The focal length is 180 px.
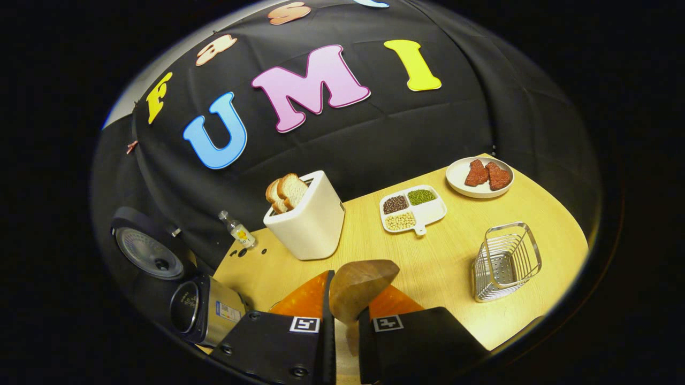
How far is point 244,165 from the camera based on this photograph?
0.586 meters

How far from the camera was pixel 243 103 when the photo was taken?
1.526 feet

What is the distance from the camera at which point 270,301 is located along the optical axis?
319mm

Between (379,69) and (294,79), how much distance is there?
308 mm

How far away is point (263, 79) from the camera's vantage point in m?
0.421

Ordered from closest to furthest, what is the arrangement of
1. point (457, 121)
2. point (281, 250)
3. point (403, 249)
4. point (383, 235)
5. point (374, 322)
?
1. point (374, 322)
2. point (403, 249)
3. point (383, 235)
4. point (281, 250)
5. point (457, 121)

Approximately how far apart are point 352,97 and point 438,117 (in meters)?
0.360

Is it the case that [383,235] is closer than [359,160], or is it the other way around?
[383,235]

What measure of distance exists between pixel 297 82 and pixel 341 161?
371 mm

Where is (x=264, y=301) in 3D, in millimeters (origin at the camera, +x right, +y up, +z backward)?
(-205, -306, -326)

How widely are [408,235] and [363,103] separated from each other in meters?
0.495

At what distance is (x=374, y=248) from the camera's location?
0.360 metres

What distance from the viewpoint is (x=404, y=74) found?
0.457m

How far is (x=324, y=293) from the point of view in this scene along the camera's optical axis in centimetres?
9.7

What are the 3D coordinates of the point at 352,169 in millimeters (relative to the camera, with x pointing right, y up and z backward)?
(32, 115, -629)

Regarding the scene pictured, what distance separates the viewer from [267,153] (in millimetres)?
574

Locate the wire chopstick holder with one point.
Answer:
(503,262)

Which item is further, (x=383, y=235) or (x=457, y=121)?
(x=457, y=121)
